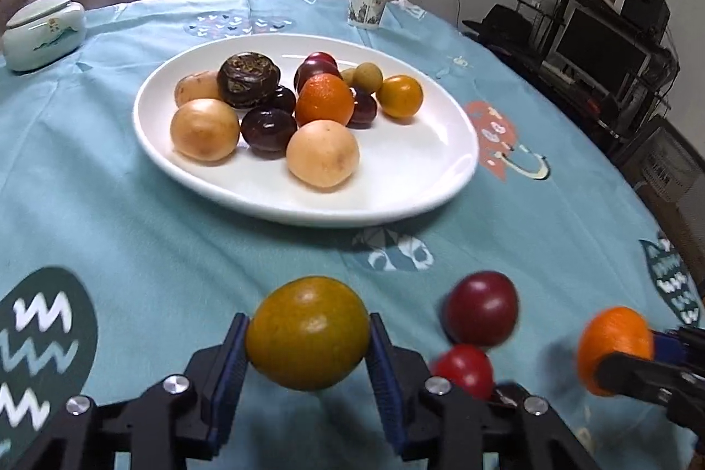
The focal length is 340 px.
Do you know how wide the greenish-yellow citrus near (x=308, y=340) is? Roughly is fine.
36 mm
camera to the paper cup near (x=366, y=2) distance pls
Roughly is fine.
436 mm
